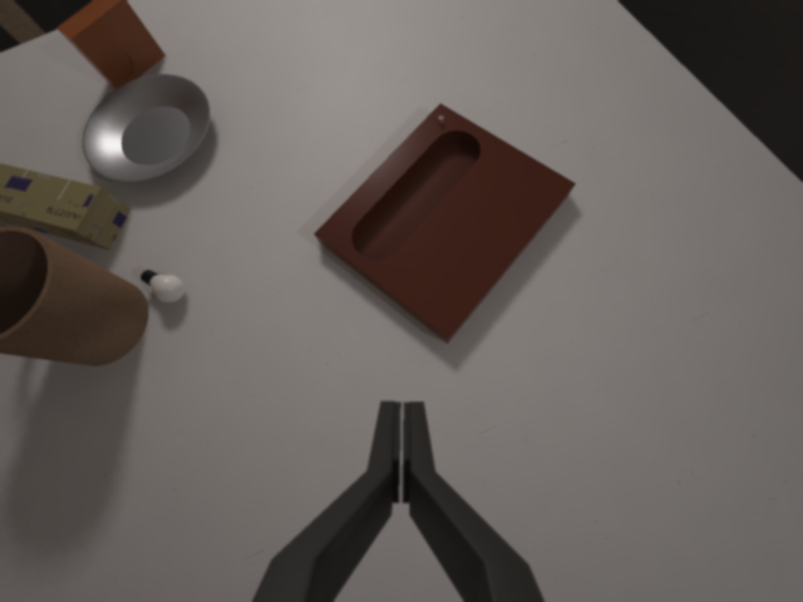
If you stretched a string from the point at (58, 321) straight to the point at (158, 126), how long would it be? 28.0 cm
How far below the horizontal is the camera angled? 71 degrees
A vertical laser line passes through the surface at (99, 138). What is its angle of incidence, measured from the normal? 27 degrees
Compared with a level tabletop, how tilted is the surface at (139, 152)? 0 degrees
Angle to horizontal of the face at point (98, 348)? 88 degrees
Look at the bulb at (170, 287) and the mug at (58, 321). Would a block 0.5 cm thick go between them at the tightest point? yes
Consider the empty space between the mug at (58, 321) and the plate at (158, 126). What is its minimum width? 10.7 cm
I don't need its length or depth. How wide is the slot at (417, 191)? 5.1 cm
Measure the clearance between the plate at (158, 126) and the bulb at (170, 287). 10.7 cm
